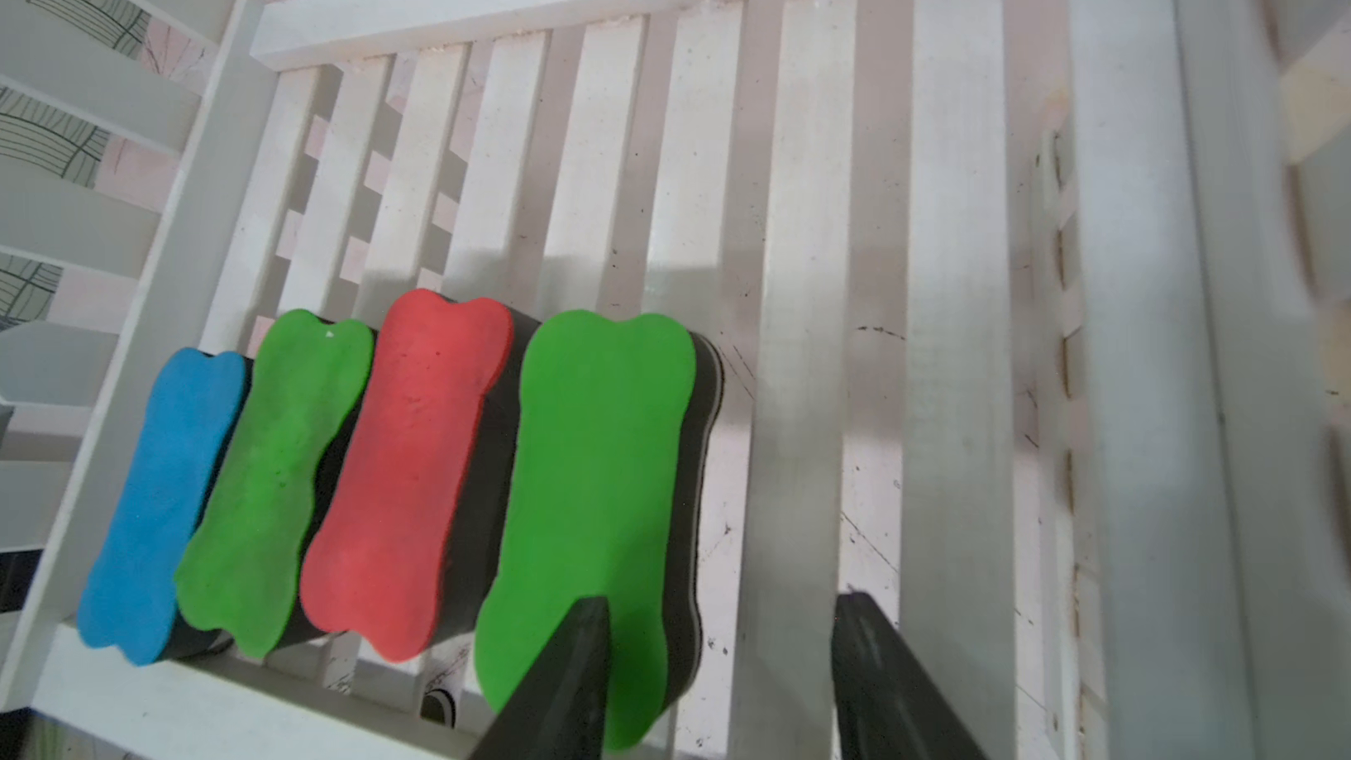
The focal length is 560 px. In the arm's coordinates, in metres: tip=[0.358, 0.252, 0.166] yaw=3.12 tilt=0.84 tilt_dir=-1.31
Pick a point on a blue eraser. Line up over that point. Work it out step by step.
Blue eraser: pixel (130, 616)
Going straight down, the gripper lands at: (742, 609)
Error right in the picture ≈ -0.150 m
Error up in the picture ≈ -0.007 m
Picture right, in the arm's axes = (cos(yaw), sin(yaw)) = (cos(3.12), sin(3.12)) = (-1.000, 0.022)
Picture up, in the arm's axes = (-sin(yaw), cos(yaw)) = (-0.022, -1.000)
Move = error right · picture right + error up · picture up = -0.150 · (-1.000, 0.022) + (-0.007) · (-0.022, -1.000) = (0.150, 0.004) m
Goal = tip + move = (0.358, 0.252) + (0.150, 0.004) = (0.508, 0.256) m
Distance to move = √(0.150² + 0.004²) = 0.150 m
Lined up to begin with (within 0.02 m)? 0.150 ≥ 0.02, so no
